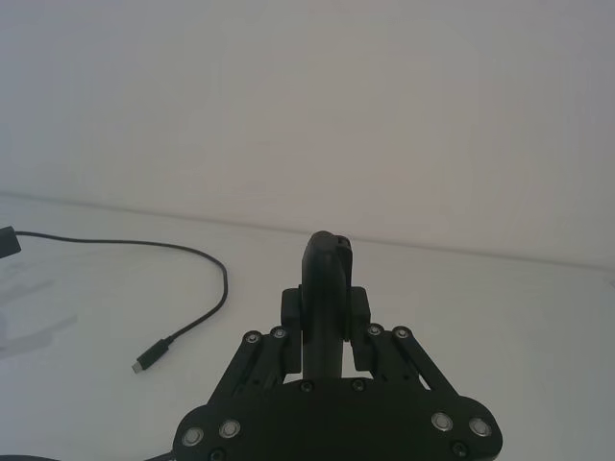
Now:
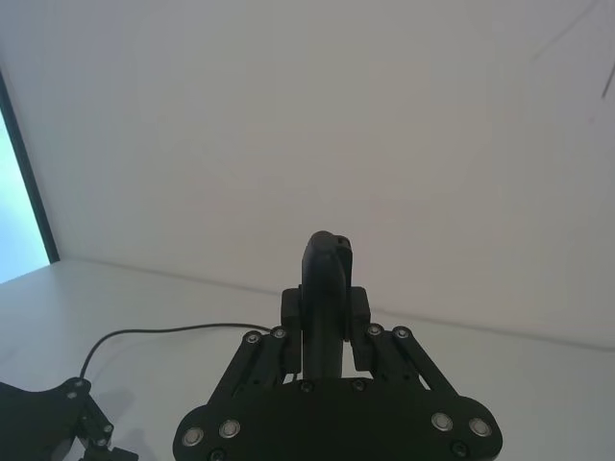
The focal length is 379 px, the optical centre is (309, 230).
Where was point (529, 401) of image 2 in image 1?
[462, 299]
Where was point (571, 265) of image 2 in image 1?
[503, 176]
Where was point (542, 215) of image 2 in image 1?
[480, 123]
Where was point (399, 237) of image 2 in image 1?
[338, 149]
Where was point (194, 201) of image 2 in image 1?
[108, 109]
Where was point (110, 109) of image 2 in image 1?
out of view
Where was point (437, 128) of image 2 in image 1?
[383, 23]
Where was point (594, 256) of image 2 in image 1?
[524, 166]
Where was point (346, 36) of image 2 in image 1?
out of view
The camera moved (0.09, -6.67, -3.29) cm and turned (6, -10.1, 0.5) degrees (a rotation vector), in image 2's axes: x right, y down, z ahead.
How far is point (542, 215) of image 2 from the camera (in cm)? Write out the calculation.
Same point in image 1: (480, 123)
Lens distortion: small
Corrected for the turn = (480, 123) rotated by (-6, 10.1, -0.5) degrees = (562, 154)
Disparity in y = 154 - 215 = -61 px
Pixels from centre = 154 - 230 = -76 px
Depth = (focal length * move down - pixels from centre * move ahead) / disparity = (379 * (-6.67) - (-76) * (-3.29)) / (-61) = (-2527.93 - 250.04) / (-61) = -2777.97 / (-61) = 45.5 cm
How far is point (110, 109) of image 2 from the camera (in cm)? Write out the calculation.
Same point in image 1: out of view, so can't triangulate
Depth ≈ 66.5 cm
